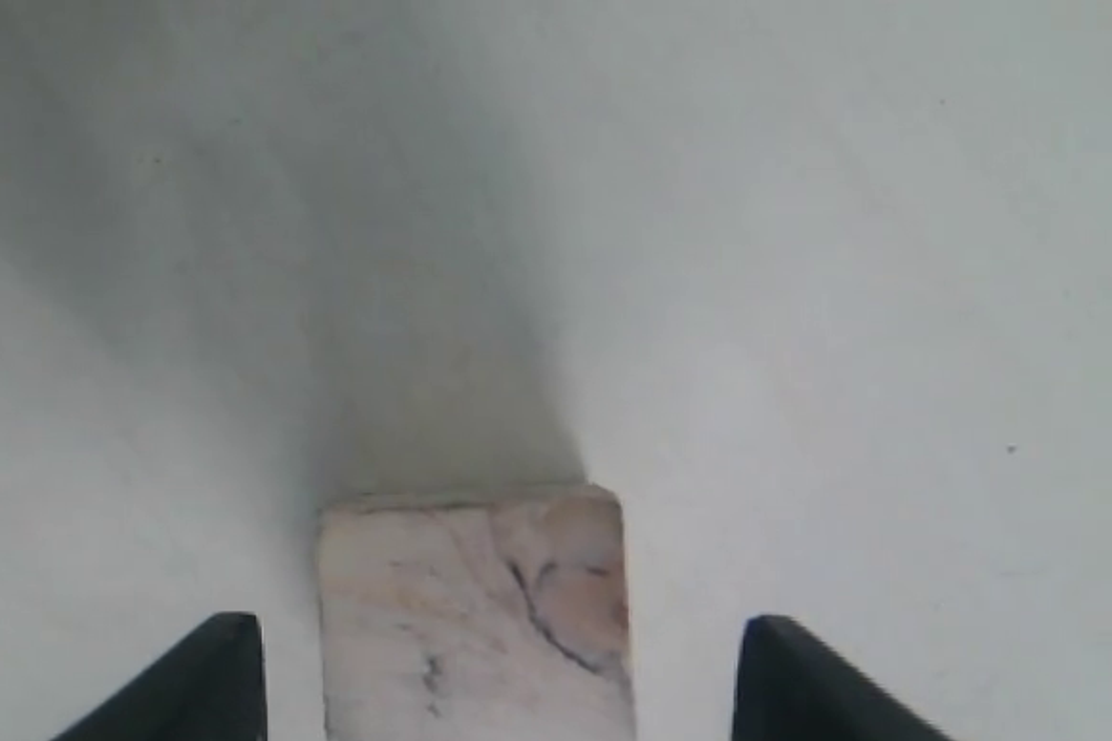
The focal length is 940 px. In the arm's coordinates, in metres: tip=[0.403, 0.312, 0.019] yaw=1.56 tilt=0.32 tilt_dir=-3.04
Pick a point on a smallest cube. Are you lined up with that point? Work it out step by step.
Smallest cube: at (476, 648)
Spot straight below the gripper: (493, 670)
Gap right in the picture ~ -0.002 m
Gap up in the picture ~ 0.002 m
Picture right, in the arm's axes = (cos(yaw), sin(yaw)) = (cos(1.56), sin(1.56)) = (0.011, 1.000)
Picture up, in the arm's axes = (-sin(yaw), cos(yaw)) = (-1.000, 0.011)
Move = gap right * picture right + gap up * picture up = -0.002 * (0.011, 1.000) + 0.002 * (-1.000, 0.011) = (-0.002, -0.002) m
Goal = tip + move = (0.403, 0.312) + (-0.002, -0.002) = (0.401, 0.310) m
Length of the move = sqrt((-0.002)**2 + (-0.002)**2) = 0.003 m
Lined up (within 0.02 m)? 0.003 < 0.02, so yes
